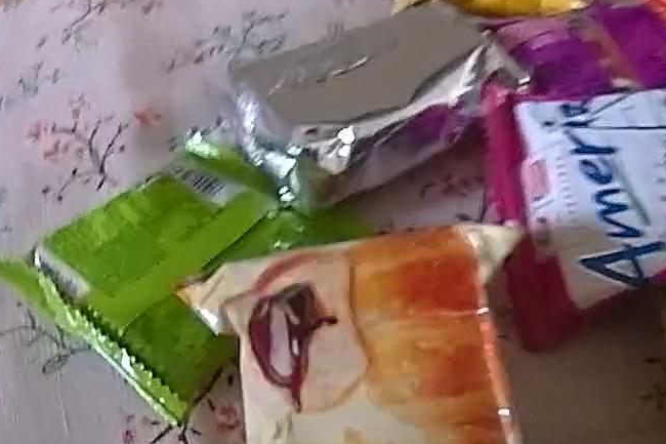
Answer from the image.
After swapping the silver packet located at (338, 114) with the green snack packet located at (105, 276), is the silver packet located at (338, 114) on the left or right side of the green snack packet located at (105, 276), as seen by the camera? left
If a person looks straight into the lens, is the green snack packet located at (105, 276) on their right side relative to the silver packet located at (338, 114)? yes
